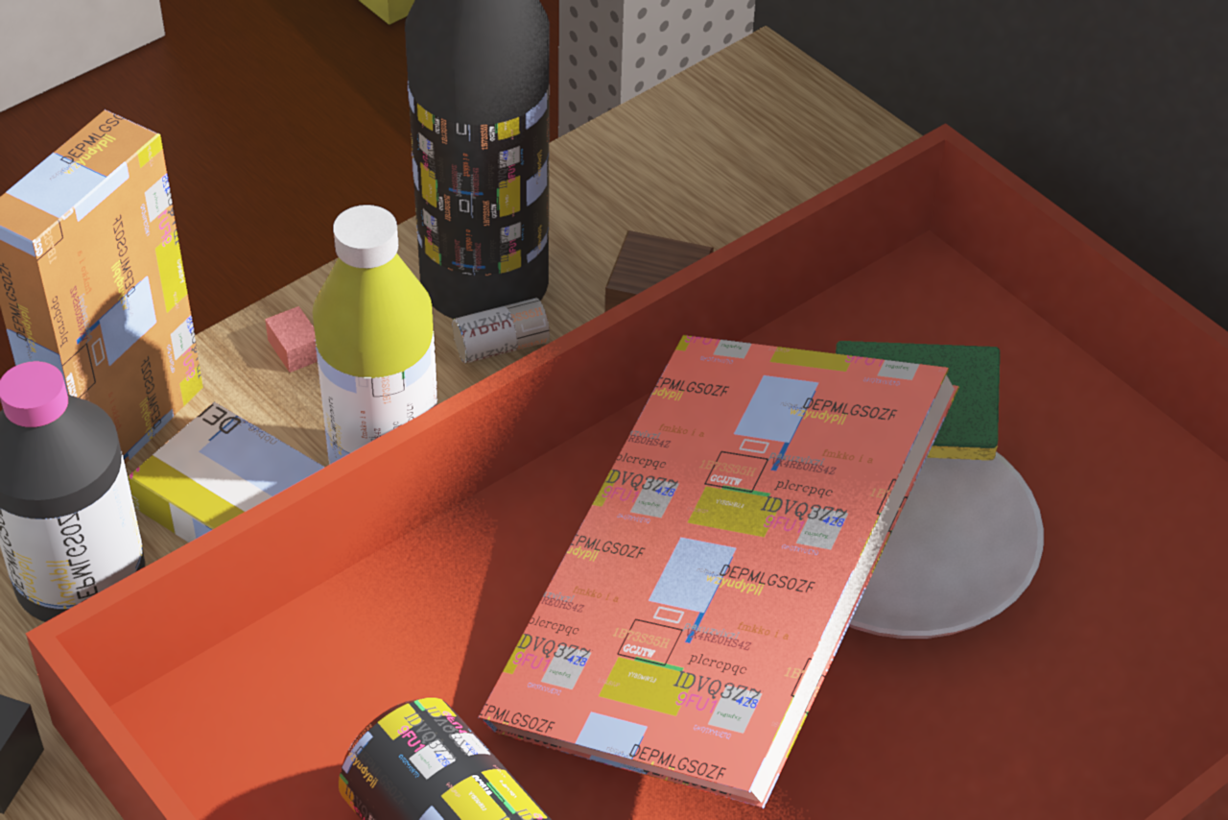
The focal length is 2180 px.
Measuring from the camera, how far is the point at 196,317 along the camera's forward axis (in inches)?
93.20

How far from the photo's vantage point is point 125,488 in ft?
3.540

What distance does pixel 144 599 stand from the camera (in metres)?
1.039

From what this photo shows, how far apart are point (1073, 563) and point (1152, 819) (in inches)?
8.37

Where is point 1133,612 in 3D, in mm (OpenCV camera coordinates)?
(269, 104, 1127)

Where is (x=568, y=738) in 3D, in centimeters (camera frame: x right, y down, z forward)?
(-2.1, 15.4, 102.4)

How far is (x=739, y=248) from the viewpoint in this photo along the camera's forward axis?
3.933ft

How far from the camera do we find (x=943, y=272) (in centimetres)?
129.4

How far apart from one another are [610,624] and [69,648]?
0.841 feet

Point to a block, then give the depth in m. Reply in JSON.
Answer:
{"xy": [293, 338], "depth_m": 1.225}

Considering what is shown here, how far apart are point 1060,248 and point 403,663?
439 millimetres

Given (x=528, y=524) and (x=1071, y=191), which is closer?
(x=528, y=524)

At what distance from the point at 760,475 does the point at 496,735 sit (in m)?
0.181

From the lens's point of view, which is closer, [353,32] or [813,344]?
[813,344]

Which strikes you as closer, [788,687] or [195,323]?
[788,687]

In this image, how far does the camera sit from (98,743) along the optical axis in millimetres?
996

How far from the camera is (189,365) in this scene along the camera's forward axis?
1198 mm

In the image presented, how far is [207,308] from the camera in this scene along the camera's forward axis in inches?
93.56
